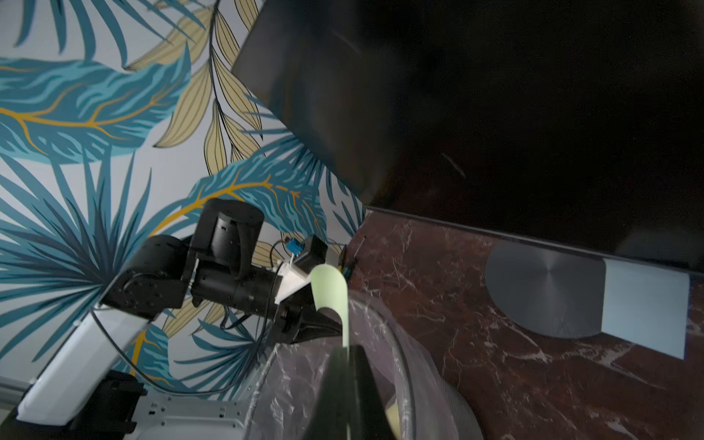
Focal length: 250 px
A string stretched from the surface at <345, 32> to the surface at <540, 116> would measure 160 mm.
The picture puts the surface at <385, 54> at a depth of 200 mm.
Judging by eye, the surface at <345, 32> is 205 mm from the camera.
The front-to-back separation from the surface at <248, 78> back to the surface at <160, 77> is 194 mm.
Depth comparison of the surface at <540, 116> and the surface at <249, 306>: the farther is the surface at <249, 306>.
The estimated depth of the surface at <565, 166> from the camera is 192 mm.
